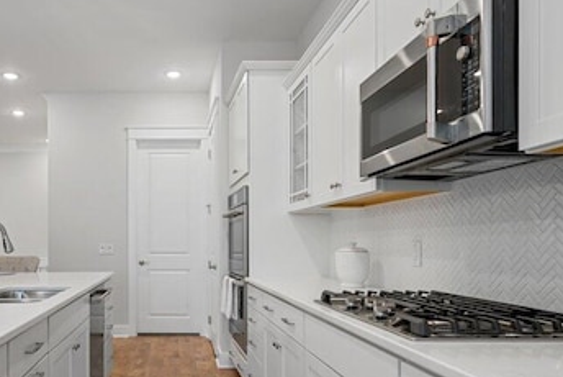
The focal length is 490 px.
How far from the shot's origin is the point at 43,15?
3840mm

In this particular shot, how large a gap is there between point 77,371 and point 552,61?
2.31m

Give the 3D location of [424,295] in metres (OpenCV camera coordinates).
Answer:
(0.56, 0.44, 2.07)

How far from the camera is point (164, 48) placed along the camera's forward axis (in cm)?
460

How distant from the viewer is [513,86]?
1.34 meters

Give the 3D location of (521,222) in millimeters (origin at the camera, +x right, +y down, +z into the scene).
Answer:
(760, 120, 1739)

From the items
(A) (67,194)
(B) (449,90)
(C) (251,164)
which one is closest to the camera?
(B) (449,90)

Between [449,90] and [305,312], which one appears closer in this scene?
[449,90]

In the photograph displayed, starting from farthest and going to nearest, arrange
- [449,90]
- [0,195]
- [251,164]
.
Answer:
[0,195] → [251,164] → [449,90]

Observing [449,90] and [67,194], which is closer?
[449,90]

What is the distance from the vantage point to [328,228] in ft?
12.0

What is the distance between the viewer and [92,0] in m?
3.69

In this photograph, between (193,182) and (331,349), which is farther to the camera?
(193,182)

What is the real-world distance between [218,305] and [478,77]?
376 centimetres

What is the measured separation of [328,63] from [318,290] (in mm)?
1217

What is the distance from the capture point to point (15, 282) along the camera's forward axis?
8.98ft

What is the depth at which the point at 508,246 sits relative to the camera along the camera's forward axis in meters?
1.80

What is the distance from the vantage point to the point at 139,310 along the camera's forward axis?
17.9 ft

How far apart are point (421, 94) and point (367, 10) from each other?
2.48 ft

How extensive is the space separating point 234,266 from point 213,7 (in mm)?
2027

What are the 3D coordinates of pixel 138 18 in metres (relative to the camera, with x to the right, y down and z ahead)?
(-1.18, -1.36, 4.01)

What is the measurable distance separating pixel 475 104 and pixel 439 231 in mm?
978

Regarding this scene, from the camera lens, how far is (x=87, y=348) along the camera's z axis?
269 centimetres
